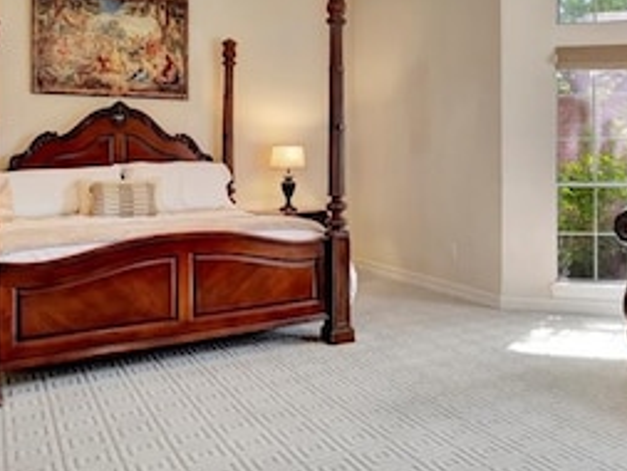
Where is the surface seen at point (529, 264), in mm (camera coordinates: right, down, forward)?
(1715, 204, 5140)

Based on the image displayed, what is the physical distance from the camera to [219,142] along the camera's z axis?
21.2ft

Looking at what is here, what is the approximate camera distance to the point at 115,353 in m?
4.01

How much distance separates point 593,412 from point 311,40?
4785mm

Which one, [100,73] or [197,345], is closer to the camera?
[197,345]

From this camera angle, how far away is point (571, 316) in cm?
499

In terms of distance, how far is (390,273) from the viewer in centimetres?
668

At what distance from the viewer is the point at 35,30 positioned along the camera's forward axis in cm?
561

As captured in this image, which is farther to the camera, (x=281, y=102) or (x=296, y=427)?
(x=281, y=102)

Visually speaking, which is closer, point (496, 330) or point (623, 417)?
point (623, 417)

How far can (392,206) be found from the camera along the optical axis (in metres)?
6.57

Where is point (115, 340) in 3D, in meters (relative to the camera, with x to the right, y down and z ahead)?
(-1.09, 0.56, 3.94)

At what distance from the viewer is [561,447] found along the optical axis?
2.87 m

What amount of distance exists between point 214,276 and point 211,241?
0.70 ft

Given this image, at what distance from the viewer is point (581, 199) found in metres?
5.02

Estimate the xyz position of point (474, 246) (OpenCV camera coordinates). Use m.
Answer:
(1.37, 0.07, 5.50)

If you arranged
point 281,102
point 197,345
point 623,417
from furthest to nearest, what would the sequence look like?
point 281,102, point 197,345, point 623,417

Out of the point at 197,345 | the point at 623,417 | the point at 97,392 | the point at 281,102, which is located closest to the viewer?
the point at 623,417

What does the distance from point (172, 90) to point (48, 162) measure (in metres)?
1.25

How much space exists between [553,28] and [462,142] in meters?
1.20

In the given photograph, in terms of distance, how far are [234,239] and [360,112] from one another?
127 inches

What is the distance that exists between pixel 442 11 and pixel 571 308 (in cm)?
275

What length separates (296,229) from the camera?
14.8 ft
